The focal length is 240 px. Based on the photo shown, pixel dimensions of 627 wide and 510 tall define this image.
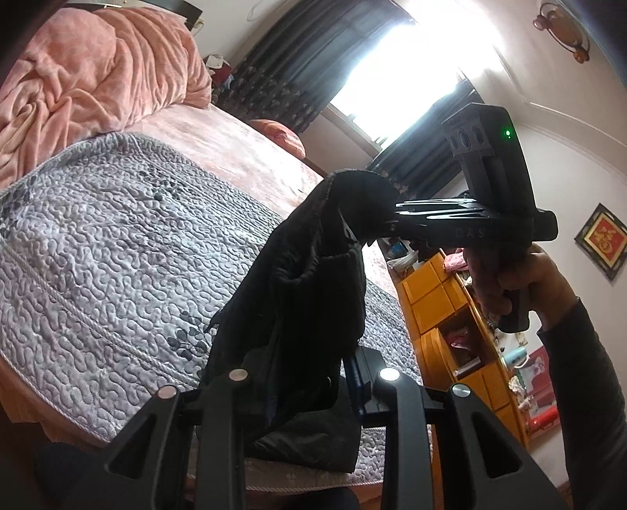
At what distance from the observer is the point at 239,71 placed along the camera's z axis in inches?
91.09

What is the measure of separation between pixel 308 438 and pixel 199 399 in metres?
0.377

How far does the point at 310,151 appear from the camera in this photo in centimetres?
321.1

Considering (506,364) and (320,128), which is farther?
(320,128)

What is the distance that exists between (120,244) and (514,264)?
1.915 feet

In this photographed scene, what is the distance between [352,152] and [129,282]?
3.524 m

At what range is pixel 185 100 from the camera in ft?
3.106

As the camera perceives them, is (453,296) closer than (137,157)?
No

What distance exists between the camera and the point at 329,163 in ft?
11.006

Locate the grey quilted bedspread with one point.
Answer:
(98,251)

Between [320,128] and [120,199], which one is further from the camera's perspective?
[320,128]

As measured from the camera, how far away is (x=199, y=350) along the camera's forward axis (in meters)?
0.363

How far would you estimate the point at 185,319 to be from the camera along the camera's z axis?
0.382m

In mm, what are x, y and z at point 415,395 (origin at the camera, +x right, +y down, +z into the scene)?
(33, 42, 64)

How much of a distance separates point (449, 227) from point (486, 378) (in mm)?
2059

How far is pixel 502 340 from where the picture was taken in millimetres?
1753

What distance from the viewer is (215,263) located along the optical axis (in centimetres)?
51.1

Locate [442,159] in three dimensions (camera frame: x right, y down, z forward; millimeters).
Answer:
(2124, -1744, 3226)
